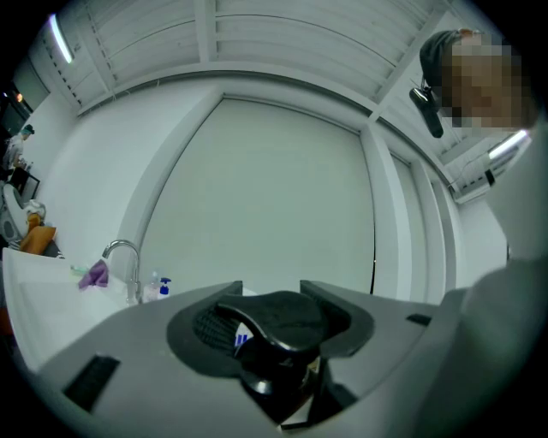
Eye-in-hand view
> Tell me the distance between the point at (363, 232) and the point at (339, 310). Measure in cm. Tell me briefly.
Straight-line distance, the point at (363, 232) to the point at (339, 310): 96.9 cm.
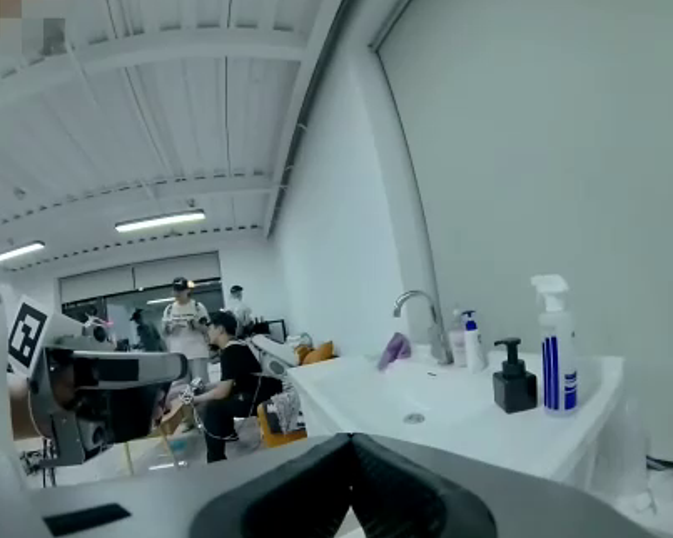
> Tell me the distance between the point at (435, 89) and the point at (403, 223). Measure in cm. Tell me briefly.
Straight-line distance, the point at (435, 89) to the point at (403, 223): 61.6 cm.
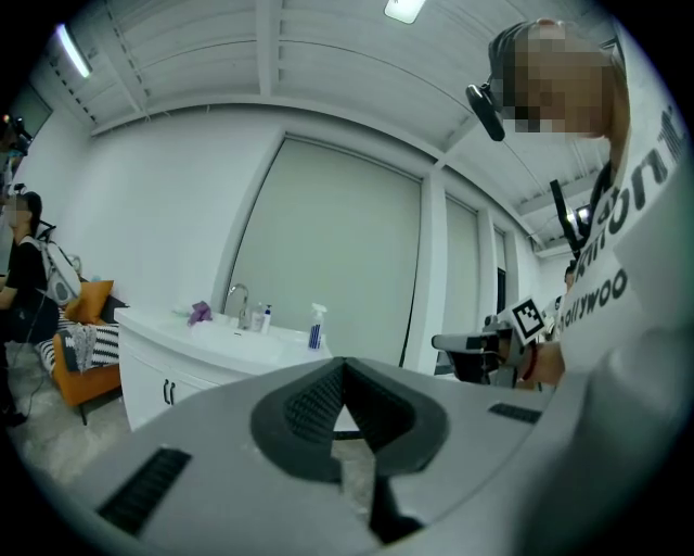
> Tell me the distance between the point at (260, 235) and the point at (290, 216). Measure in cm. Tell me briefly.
Straight-line distance, the point at (260, 235) to the point at (290, 216): 27.1 cm.
